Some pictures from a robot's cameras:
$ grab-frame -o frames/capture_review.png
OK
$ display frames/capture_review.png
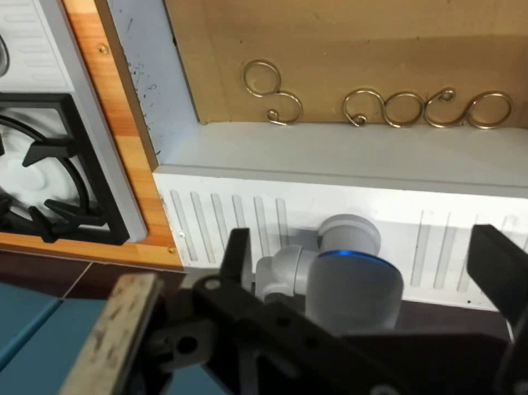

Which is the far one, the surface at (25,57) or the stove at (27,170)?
Out of the surface at (25,57) and the stove at (27,170), the one further from the camera is the stove at (27,170).
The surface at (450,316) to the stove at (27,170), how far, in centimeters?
Between the surface at (450,316) and the stove at (27,170), the distance is 35.7 centimeters.
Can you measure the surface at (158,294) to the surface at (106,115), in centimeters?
The real-world distance between the surface at (158,294) and the surface at (106,115) is approximately 24.4 centimeters.
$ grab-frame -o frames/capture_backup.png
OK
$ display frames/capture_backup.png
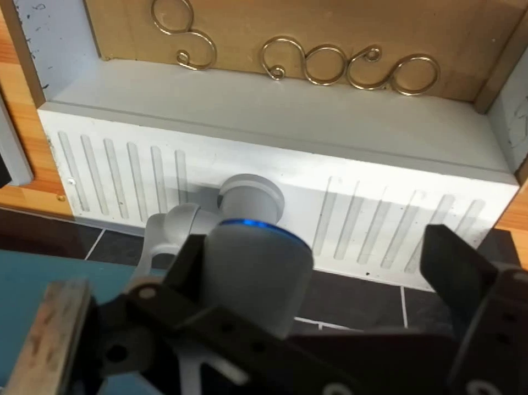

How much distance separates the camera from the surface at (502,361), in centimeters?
The depth of the surface at (502,361) is 7.7 centimeters.
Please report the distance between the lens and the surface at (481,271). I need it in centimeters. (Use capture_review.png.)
The surface at (481,271) is at a depth of 14.5 centimeters.
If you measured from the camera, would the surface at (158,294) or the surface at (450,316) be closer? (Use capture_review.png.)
Of the surface at (158,294) and the surface at (450,316), the lower depth value goes to the surface at (158,294).
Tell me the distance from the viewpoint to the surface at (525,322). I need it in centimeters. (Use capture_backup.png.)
The surface at (525,322) has a depth from the camera of 9.1 centimeters.
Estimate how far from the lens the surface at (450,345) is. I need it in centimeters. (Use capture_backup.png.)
The surface at (450,345) appears at a camera distance of 9.2 centimeters.
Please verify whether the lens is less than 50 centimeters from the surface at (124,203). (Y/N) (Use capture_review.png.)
Y
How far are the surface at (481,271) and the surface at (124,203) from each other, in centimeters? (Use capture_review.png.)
A string stretched from the surface at (481,271) to the surface at (124,203) would measure 28.6 centimeters.
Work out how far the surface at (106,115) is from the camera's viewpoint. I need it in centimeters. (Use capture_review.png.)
The distance between the camera and the surface at (106,115) comes out to 31.9 centimeters.
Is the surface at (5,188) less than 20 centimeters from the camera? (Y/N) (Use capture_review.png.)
N
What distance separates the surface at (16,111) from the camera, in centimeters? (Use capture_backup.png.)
The estimated depth of the surface at (16,111) from the camera is 29.0 centimeters.
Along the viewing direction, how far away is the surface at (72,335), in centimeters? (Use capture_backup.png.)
Seen from the camera, the surface at (72,335) lies at a depth of 8.8 centimeters.
